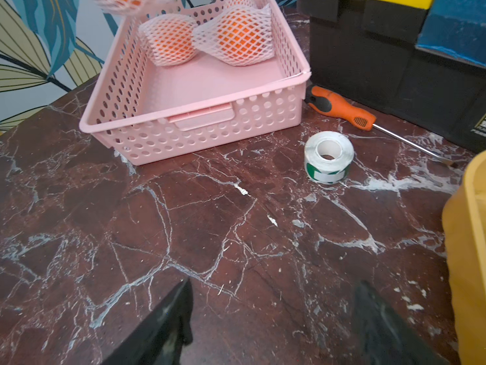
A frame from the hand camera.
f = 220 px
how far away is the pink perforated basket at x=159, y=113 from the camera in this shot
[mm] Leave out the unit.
231

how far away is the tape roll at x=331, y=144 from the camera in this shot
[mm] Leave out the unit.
256

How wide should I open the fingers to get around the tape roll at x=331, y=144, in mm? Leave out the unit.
53

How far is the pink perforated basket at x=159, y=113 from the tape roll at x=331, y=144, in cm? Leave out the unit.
19.1

